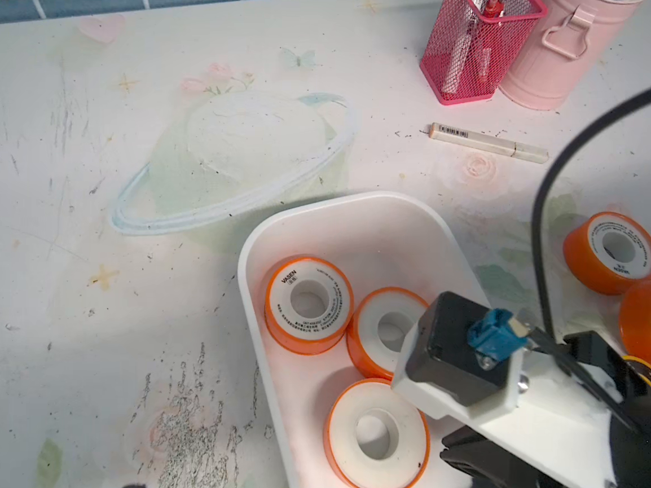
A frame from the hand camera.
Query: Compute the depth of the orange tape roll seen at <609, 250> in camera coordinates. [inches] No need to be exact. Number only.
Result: 14
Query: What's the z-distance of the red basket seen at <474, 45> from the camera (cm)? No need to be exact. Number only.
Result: 39
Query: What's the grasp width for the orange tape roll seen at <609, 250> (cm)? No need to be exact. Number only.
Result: 8
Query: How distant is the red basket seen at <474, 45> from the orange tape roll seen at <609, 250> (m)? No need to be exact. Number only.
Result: 0.23
